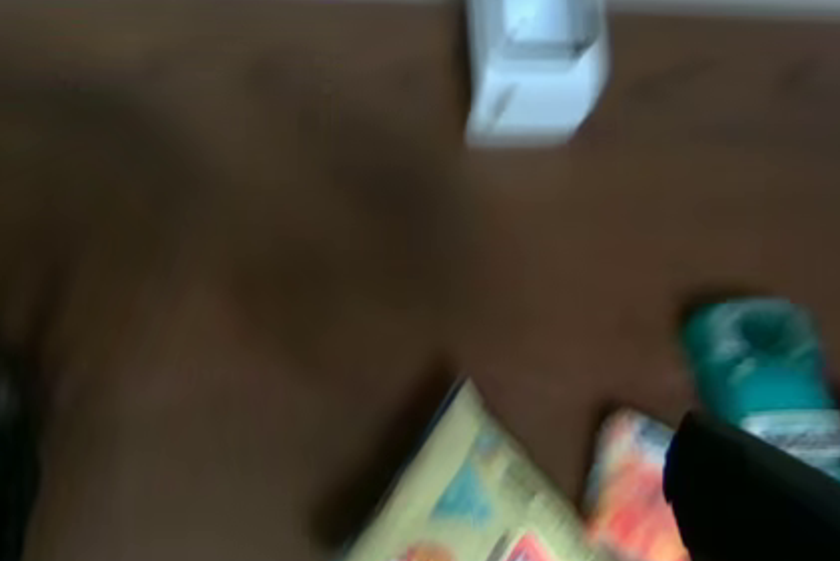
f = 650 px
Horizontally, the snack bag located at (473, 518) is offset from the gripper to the right.
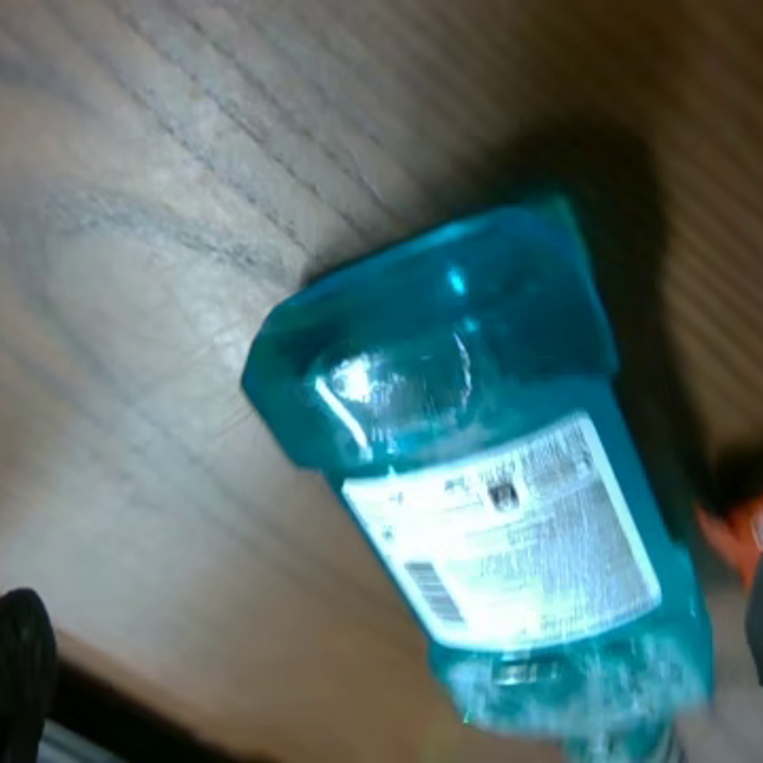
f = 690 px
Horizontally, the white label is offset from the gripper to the right.
